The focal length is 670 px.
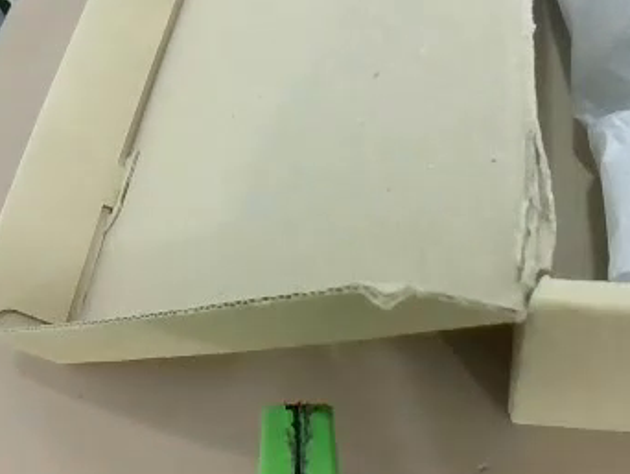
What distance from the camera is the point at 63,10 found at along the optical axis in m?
0.374

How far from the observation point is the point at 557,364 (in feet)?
0.449

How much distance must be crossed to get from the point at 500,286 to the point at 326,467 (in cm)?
4.6

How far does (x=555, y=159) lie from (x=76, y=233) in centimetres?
20.0

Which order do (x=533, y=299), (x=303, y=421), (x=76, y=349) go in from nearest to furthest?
(x=533, y=299)
(x=303, y=421)
(x=76, y=349)

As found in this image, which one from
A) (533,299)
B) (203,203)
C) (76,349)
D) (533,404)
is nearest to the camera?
(533,299)

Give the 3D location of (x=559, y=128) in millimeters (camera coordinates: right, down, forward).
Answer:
(97, -43, 251)

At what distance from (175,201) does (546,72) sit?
0.160 m

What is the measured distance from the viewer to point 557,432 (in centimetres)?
20.4

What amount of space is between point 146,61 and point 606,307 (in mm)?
267

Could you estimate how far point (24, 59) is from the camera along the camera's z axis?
0.363 m

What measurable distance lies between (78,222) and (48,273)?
27 mm

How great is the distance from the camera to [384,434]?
0.719ft

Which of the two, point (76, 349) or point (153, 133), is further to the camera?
point (153, 133)

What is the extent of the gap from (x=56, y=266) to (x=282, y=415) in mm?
164

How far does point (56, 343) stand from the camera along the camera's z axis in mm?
213

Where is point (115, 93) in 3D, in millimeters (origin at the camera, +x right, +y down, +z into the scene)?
(-93, -68, 298)

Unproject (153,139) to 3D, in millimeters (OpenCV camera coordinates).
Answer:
(-71, -44, 289)

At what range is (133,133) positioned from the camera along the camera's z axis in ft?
0.994

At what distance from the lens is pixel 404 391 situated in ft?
0.734

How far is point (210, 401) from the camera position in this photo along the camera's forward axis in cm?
24.0

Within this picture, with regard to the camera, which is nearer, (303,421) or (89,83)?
(303,421)
